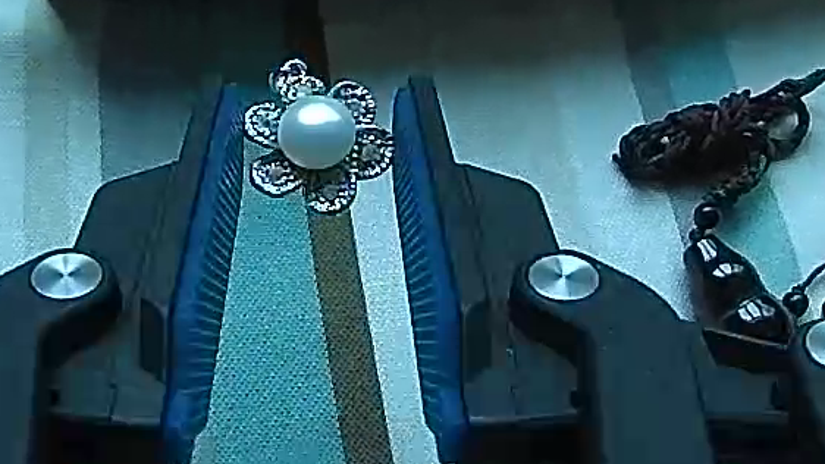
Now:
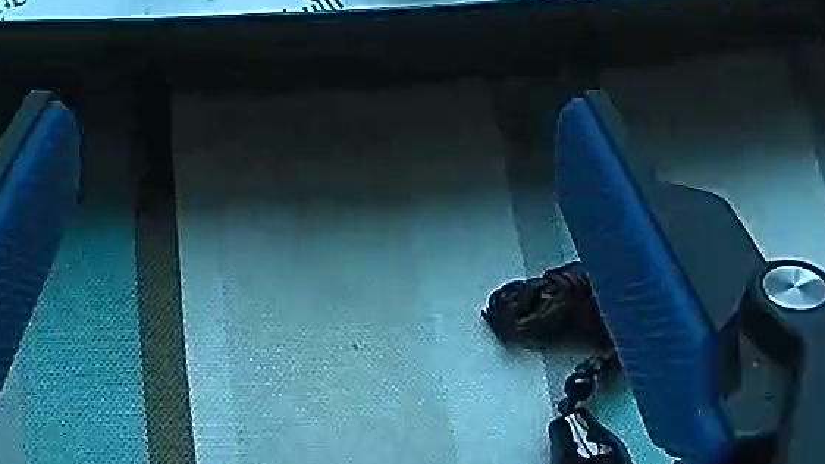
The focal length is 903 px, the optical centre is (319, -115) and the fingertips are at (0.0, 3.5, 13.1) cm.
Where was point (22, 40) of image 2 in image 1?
out of view
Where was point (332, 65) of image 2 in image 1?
out of view
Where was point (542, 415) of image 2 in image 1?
[675, 244]
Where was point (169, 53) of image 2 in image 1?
out of view
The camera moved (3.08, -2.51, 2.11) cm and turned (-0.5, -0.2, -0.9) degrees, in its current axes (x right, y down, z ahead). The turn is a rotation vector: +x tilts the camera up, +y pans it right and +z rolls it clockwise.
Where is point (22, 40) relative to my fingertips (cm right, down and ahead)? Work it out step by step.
Match in image 1: out of view, so can't triangulate
Estimated depth ≈ 15.9 cm
Right of the camera ≈ -5.5 cm
Down from the camera ≈ 2.9 cm
Offset = (right, down, depth) - fingertips = (-5.5, 2.9, 15.9) - (0.0, 3.5, 13.1) = (-5.5, -0.6, 2.8) cm
Between the fingers? no
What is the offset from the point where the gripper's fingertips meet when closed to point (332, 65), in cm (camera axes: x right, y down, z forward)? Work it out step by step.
Match in image 1: out of view, so can't triangulate
Estimated depth ≈ 17.6 cm
Right of the camera = (x - centre x) * depth / focal length = (332 - 319) * 17.6 / 903 = 0.3 cm
Down from the camera = (y - centre y) * depth / focal length = (65 - (-115)) * 17.6 / 903 = 3.5 cm
Offset = (right, down, depth) - fingertips = (0.3, 3.5, 17.6) - (0.0, 3.5, 13.1) = (0.3, 0.0, 4.5) cm
Between the fingers? no
